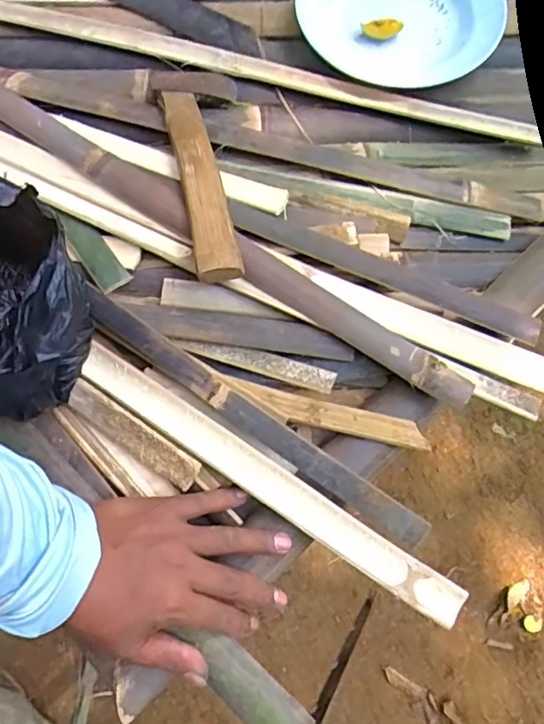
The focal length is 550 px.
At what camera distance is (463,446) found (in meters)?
1.13

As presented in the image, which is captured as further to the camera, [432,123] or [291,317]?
[432,123]

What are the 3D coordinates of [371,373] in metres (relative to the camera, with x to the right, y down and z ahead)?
(0.084, 0.009, 0.470)

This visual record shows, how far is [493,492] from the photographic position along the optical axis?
111.7cm

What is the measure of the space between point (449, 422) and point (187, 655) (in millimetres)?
866

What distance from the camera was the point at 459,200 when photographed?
528mm

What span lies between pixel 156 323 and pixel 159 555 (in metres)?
0.19

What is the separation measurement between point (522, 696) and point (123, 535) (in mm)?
960

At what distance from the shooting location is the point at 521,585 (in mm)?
1095

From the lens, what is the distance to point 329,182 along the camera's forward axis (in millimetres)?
540

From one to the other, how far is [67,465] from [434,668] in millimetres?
879

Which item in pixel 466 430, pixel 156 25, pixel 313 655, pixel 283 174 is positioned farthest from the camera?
pixel 466 430

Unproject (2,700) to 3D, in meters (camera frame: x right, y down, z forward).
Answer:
(-0.446, 0.558, 0.944)

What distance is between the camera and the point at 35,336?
13.38 inches

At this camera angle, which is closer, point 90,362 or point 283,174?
point 90,362

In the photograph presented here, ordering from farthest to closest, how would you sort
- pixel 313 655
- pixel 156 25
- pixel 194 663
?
pixel 313 655, pixel 156 25, pixel 194 663

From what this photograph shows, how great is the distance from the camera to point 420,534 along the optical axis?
412 millimetres

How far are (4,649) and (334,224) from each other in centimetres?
100.4

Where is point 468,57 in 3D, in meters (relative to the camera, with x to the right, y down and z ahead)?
(0.207, -0.321, 0.565)

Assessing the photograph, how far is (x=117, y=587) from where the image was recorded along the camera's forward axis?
37.6 centimetres

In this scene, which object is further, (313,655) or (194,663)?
(313,655)

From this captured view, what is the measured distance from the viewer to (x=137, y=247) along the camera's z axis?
483mm

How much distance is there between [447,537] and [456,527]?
2.6 centimetres
